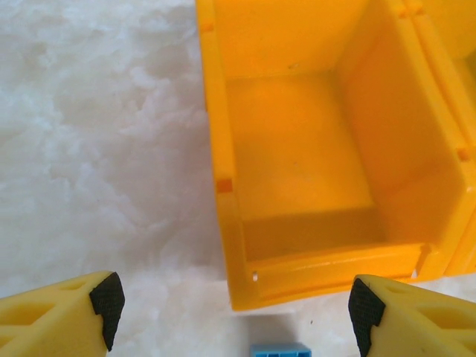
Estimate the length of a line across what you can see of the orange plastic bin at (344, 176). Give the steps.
Physical size: about 12.1 cm
Opposite edges: (213, 155), (464, 130)
Size in the image = sqrt((464 - 213)^2 + (155 - 130)^2) = 252 px
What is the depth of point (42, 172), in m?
0.208
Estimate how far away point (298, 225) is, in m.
0.199
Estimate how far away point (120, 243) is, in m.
0.194
